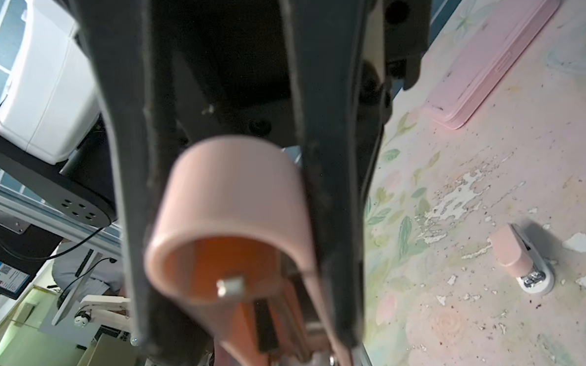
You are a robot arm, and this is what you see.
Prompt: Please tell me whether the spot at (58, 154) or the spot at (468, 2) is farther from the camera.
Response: the spot at (468, 2)

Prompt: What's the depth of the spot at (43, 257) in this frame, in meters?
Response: 0.795 m

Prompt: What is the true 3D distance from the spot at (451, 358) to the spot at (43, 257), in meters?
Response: 0.874 m

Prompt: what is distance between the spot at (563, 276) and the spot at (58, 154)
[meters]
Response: 0.466 m

